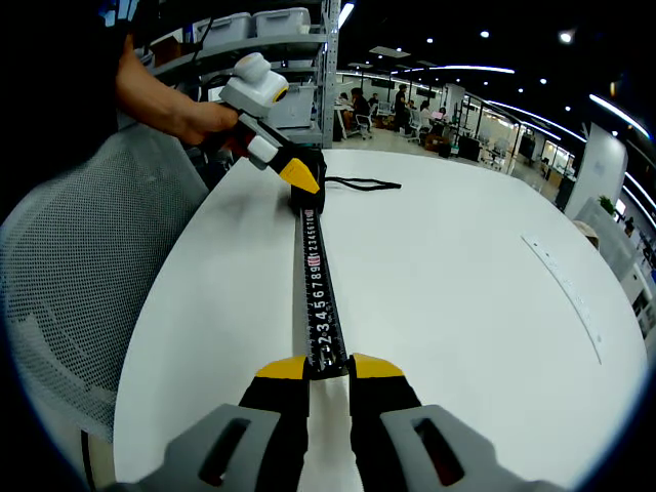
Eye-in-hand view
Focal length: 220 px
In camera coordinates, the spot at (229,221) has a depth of 279 millimeters.
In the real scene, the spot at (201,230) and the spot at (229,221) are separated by 43 millimeters, point to point.
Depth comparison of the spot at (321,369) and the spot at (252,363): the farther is the spot at (252,363).
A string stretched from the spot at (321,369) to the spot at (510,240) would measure 373 millimeters.
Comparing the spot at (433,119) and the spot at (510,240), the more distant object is the spot at (433,119).
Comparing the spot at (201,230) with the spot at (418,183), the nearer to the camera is the spot at (201,230).
